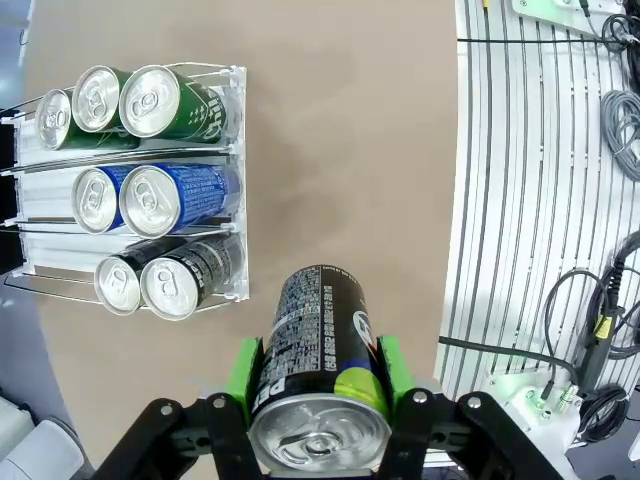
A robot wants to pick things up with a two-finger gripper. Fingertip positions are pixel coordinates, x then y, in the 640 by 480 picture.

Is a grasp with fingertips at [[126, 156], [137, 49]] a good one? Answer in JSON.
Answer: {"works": true}

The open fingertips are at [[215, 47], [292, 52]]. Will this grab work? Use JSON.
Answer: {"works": false, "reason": "misses"}

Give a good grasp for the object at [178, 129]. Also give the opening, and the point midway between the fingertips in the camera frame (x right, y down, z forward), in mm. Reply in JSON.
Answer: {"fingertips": [[133, 240], [146, 309]], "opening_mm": 66, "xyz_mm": [-164, 30, 294]}

